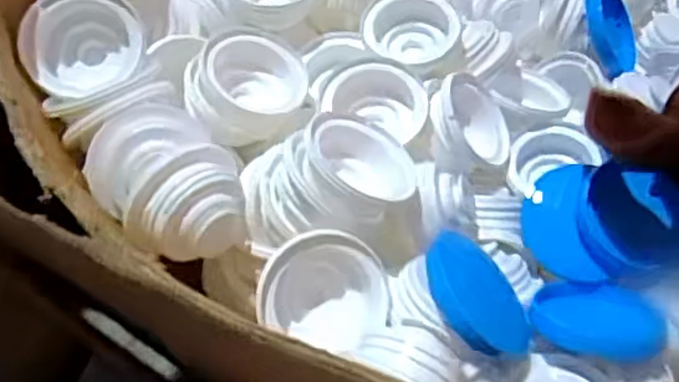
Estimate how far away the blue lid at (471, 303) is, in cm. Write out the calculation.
Opposite edges: (436, 237), (517, 360)
Actual span ≈ 8.9 cm
Apparent span = sqrt((517 - 436)^2 + (360 - 237)^2) = 147 px
Focal length ≈ 700 px
Distance from the camera = focal length * actual span / apparent span = 700 * 8.9 / 147 = 42.4 cm
